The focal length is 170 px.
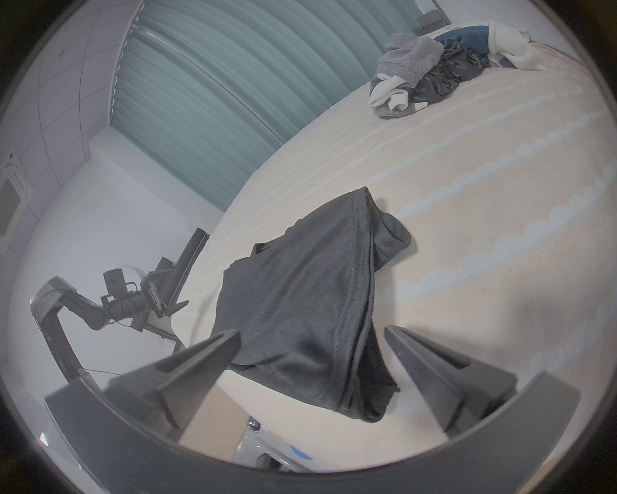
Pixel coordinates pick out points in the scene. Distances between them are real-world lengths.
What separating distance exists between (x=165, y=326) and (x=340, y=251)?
8.775 ft

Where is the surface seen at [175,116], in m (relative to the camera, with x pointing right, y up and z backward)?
(-1.508, 1.480, -1.267)

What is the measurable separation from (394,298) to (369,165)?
0.650ft

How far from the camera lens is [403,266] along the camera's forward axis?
0.122 metres

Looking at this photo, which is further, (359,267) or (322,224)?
(322,224)

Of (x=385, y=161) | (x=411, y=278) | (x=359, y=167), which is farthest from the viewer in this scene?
(x=359, y=167)

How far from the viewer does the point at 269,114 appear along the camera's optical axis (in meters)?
1.292

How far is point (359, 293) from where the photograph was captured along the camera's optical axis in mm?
120

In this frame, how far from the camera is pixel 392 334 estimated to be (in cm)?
8.1

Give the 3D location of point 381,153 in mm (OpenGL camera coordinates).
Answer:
(112, 142, -222)

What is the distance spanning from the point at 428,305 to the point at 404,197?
11.0 centimetres

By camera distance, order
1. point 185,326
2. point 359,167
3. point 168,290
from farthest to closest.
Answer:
point 168,290
point 185,326
point 359,167

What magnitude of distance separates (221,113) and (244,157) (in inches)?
21.59

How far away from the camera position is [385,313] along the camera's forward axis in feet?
0.368

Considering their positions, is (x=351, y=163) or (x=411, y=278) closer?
(x=411, y=278)

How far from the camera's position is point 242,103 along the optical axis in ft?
3.958

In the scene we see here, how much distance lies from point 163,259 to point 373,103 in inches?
101.46

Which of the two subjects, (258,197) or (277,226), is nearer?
(277,226)

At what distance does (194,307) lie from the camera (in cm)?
49.8

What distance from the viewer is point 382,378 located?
8.3 cm

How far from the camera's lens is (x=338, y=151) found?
336 mm

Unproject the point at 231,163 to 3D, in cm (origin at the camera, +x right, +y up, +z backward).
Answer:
(-93.5, 101.2, -179.9)

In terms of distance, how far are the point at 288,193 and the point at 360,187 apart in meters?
0.227
